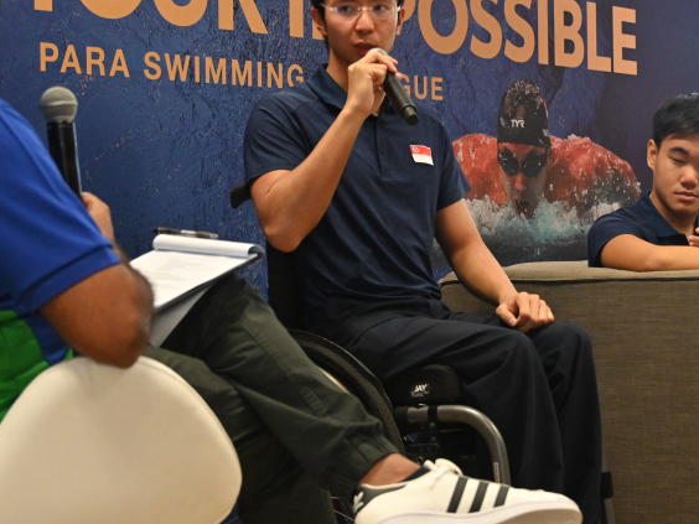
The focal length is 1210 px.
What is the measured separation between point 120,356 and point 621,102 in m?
3.01

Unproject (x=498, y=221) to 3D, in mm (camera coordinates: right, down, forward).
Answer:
(454, -124, 3656)

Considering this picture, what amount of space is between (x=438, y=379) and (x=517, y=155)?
5.14 feet

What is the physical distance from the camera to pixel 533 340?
2.46 metres

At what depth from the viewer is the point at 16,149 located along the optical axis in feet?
4.43

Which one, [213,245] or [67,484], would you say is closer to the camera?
[67,484]

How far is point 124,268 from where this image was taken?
139cm

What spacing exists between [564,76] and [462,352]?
182 cm

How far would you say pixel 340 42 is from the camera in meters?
2.53

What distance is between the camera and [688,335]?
259cm

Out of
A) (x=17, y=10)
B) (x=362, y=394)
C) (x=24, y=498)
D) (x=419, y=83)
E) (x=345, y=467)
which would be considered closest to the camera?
(x=24, y=498)

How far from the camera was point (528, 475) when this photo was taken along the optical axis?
7.39 feet

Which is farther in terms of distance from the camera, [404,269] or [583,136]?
[583,136]

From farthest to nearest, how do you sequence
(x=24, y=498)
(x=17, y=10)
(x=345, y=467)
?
(x=17, y=10), (x=345, y=467), (x=24, y=498)

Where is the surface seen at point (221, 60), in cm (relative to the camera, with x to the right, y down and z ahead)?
(-31, -49, 295)

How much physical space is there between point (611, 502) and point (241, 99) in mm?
1306

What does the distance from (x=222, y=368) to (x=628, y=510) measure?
4.21ft

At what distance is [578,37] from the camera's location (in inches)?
153

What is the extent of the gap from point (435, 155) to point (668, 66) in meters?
1.92

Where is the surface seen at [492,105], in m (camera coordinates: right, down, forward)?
(0.43, -0.47, 3.64)

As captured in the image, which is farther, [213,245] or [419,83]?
[419,83]

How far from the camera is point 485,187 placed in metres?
3.61

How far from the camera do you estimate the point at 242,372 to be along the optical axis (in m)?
1.76
